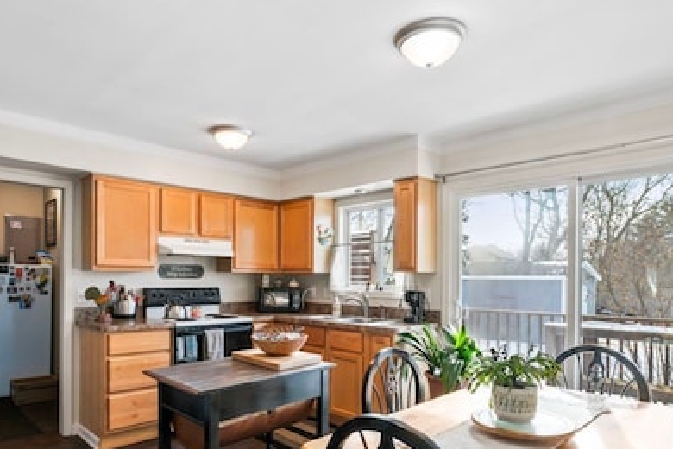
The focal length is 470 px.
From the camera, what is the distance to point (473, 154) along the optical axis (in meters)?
4.05

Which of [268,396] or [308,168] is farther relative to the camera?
[308,168]

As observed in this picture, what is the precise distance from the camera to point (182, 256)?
15.1 feet

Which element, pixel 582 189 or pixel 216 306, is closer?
pixel 582 189

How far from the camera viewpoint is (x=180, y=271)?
4.58 meters

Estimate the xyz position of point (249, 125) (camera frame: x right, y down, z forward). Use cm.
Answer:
(-67, -74, 367)

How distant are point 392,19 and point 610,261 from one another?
2319 millimetres

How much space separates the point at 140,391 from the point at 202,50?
2.57 m

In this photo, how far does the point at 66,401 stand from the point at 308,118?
3.05 m

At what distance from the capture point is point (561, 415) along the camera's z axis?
6.07 ft

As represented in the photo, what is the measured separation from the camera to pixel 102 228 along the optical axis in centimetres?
379

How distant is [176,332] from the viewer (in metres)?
3.79

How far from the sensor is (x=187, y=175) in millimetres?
4389

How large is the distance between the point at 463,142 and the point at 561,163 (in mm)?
808

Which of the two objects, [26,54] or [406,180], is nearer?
[26,54]

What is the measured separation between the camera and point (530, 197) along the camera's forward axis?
3.84 meters

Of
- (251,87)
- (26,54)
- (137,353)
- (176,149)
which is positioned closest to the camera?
(26,54)

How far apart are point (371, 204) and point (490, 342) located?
177 cm

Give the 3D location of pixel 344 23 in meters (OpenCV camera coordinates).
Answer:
(0.03, -0.89, 2.26)

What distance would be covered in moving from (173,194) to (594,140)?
337 centimetres

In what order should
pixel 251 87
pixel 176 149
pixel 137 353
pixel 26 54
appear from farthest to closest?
1. pixel 176 149
2. pixel 137 353
3. pixel 251 87
4. pixel 26 54

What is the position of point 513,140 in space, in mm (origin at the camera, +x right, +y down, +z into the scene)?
(1340, -616, 3821)

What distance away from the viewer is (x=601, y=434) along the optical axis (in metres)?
1.72
